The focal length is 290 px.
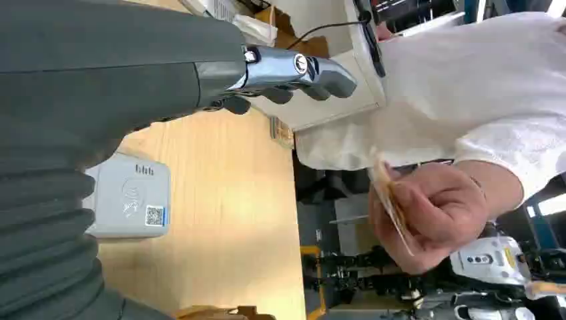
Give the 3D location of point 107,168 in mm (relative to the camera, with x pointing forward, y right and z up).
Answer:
(261, -166, -6)

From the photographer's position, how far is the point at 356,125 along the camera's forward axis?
0.68m

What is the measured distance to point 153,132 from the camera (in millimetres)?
363

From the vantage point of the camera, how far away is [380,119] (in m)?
0.64

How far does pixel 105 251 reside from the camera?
281 millimetres

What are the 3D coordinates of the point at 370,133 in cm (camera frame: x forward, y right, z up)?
(66.0, 19.2, 6.6)

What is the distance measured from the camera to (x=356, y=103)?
58.0cm

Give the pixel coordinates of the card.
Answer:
(393, 203)

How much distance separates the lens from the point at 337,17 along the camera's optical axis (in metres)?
0.66

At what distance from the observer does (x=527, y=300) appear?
150.4cm

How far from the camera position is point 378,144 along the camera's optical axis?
2.137 ft

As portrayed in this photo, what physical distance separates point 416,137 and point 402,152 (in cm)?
4.4

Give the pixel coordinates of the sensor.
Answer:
(129,195)

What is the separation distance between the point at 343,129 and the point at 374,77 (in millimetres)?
201
